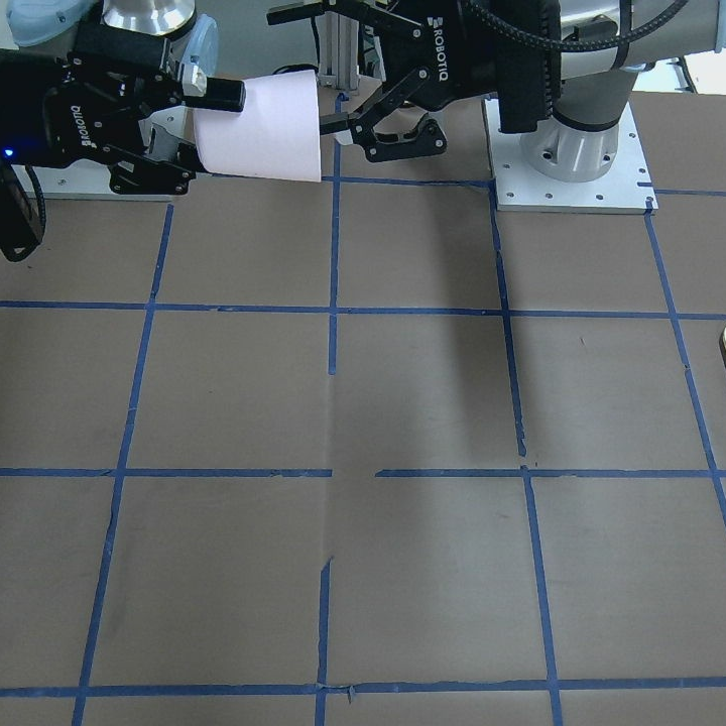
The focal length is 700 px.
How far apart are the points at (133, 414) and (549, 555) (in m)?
0.534
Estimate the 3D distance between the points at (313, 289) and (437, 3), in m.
0.566
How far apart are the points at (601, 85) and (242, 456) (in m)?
0.690
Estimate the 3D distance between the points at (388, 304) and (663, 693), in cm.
57.6
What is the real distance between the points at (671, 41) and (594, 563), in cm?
56.9
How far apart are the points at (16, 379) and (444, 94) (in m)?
0.689
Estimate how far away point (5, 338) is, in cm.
92.6
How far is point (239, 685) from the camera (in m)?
0.732
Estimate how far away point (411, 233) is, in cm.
104.1
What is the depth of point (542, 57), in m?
0.403
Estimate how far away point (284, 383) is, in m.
0.907
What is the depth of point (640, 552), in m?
0.825
